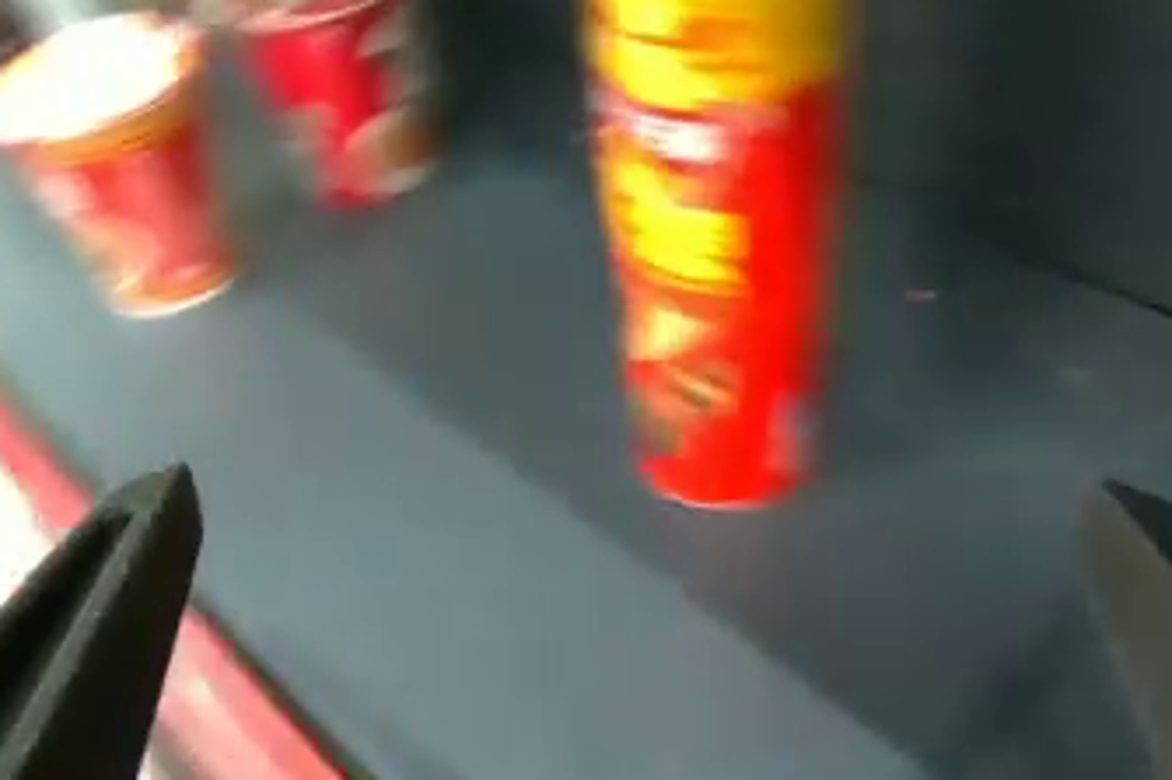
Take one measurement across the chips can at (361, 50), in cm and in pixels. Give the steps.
True size: about 7.7 cm
Edge pixels: (274, 102), (419, 17)
Size in the image = sqrt((419 - 274)^2 + (102 - 17)^2) = 168 px
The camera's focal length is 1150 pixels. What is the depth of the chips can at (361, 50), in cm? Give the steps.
Distance from the camera = focal length * true size / size in the image = 1150 * 7.7 / 168 = 52.7 cm
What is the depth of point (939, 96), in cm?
39.3
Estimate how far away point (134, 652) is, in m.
0.106
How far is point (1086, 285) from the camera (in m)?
0.401
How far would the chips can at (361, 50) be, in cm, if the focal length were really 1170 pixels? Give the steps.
Distance from the camera = focal length * true size / size in the image = 1170 * 7.7 / 168 = 53.6 cm
